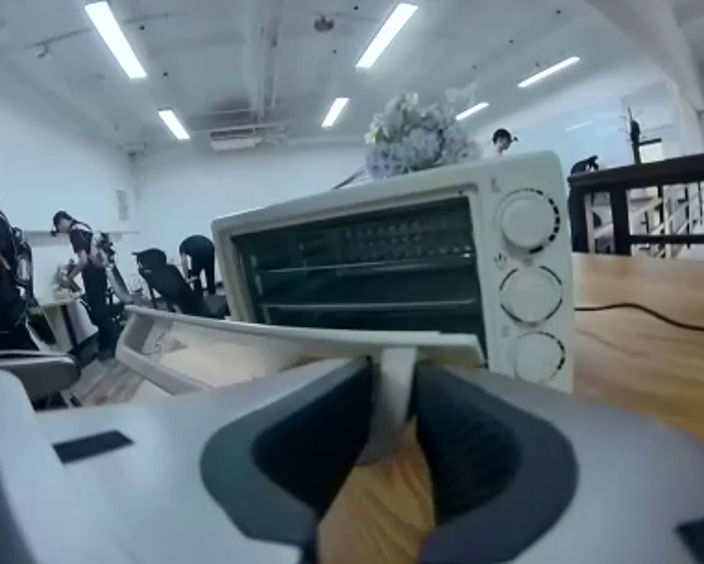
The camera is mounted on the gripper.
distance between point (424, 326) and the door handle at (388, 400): 195 mm
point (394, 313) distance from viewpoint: 308 mm
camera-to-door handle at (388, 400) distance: 113 mm
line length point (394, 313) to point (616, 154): 5513 mm
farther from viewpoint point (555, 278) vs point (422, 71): Point (422, 71)
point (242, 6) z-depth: 2073 mm
